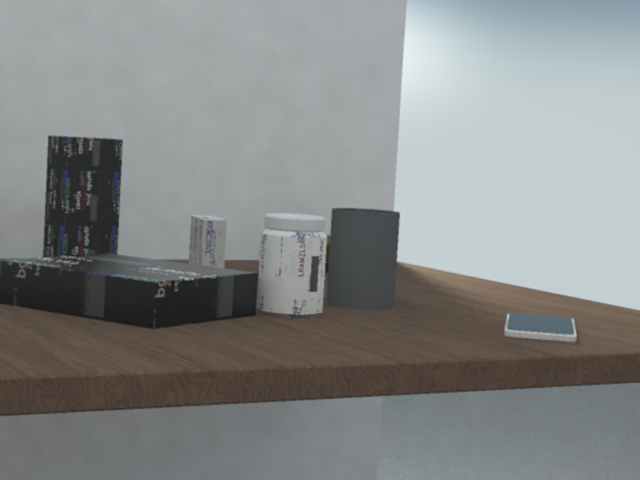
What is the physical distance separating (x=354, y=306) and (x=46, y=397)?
1.847 ft

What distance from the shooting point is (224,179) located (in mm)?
2060

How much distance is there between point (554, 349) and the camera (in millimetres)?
1336

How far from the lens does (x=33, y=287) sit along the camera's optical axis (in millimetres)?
1398

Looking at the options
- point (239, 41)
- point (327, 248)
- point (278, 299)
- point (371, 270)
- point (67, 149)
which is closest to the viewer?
point (278, 299)

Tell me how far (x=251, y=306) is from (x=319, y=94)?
2.456ft

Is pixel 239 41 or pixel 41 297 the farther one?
pixel 239 41

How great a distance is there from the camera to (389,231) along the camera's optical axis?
1.557m

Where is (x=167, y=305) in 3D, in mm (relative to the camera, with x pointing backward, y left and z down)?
(-1326, 146, 63)

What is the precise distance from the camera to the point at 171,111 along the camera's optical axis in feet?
6.585

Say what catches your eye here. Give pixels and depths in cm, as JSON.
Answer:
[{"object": "box", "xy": [128, 289], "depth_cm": 132.8}, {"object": "mug", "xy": [363, 258], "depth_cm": 154.9}]

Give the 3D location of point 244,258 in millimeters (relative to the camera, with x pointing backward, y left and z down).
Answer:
(-2089, 114, 28)

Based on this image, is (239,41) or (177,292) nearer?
(177,292)

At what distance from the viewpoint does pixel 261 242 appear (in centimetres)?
145.4

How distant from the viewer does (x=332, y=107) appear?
84.24 inches

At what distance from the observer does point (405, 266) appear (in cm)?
210.1

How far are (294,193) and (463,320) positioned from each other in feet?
2.167

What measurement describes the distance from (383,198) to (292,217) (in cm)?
78.3
